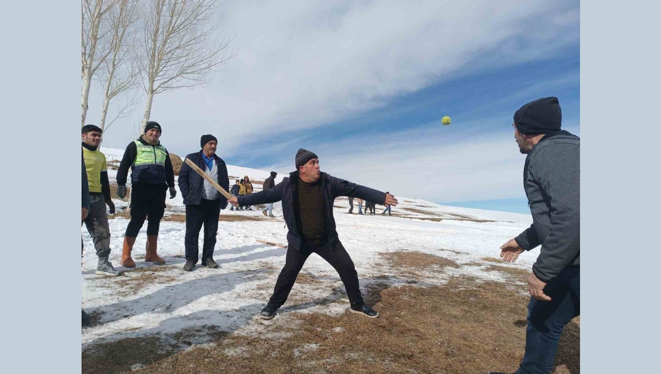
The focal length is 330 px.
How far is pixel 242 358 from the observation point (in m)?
2.86

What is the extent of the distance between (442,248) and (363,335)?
24.7ft

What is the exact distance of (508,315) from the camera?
444 cm

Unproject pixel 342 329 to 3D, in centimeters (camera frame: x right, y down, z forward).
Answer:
(13, 157, 358)

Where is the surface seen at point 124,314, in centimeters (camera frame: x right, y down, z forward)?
(-231, 143, 365)

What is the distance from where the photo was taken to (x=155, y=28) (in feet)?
51.3

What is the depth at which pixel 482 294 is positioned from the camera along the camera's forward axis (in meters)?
5.32

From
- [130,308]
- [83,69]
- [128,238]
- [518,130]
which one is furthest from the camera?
[83,69]

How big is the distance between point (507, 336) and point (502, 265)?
4.75 m

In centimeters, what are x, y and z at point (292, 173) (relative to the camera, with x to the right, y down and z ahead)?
(-48, -17, 411)

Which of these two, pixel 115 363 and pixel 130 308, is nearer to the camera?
pixel 115 363

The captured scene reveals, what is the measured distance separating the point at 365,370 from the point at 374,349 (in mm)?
439

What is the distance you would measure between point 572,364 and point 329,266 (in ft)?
14.0

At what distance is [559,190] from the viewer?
6.27 ft

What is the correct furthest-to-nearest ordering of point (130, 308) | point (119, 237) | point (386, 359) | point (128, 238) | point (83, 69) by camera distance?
point (83, 69), point (119, 237), point (128, 238), point (130, 308), point (386, 359)

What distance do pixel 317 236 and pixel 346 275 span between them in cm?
60

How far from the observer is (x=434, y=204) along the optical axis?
217 feet

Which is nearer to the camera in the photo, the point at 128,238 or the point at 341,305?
the point at 341,305

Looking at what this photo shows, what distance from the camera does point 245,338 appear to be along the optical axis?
3.24m

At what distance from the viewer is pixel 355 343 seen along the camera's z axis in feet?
10.8

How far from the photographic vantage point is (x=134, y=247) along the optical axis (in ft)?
23.3

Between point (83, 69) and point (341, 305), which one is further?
point (83, 69)

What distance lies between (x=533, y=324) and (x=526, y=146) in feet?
4.29
